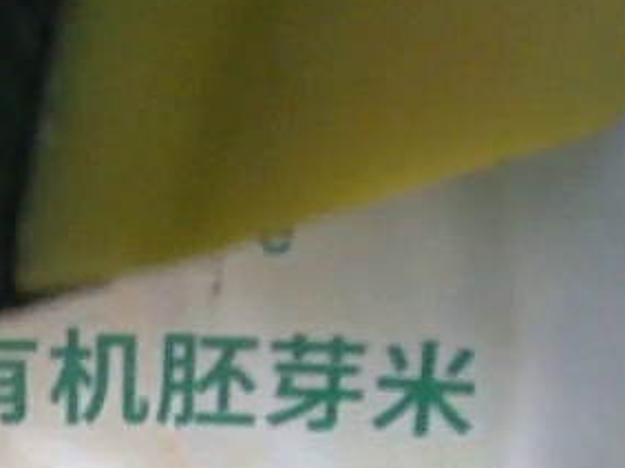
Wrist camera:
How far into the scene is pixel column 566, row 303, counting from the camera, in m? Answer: 0.066m.
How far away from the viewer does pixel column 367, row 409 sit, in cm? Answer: 6.3cm.
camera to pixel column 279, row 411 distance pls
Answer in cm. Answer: 6.1cm.
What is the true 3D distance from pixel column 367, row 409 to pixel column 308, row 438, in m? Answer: 0.005m.
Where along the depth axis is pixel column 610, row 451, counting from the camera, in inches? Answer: 2.7in.
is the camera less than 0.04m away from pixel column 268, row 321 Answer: No.
